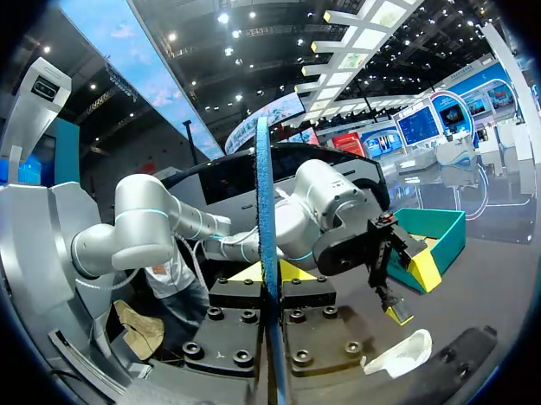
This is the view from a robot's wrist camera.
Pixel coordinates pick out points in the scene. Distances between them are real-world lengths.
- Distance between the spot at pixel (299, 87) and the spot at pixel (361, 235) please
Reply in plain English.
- Best guess: 7.16 metres.
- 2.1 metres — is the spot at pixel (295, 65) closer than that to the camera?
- nope
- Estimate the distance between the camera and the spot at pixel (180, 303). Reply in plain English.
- It's 1.16 metres away.
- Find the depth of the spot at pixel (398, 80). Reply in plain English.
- 5.41 metres.
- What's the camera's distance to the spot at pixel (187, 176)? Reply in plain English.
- Approximately 2.58 metres.
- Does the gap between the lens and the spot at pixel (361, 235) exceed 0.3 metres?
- nope
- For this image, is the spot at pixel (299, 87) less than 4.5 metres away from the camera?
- nope
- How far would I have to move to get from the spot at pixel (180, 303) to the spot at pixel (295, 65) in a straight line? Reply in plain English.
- Roughly 6.78 metres in a straight line.
